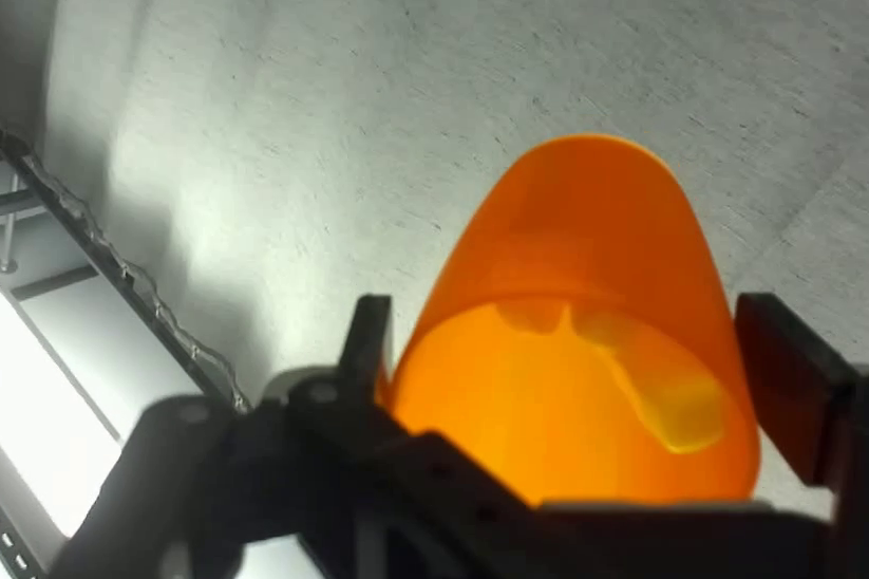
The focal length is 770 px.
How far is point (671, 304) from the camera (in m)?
0.14
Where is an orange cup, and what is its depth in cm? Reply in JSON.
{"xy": [569, 370], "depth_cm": 18.9}
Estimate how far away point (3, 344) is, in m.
2.06
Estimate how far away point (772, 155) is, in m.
0.91
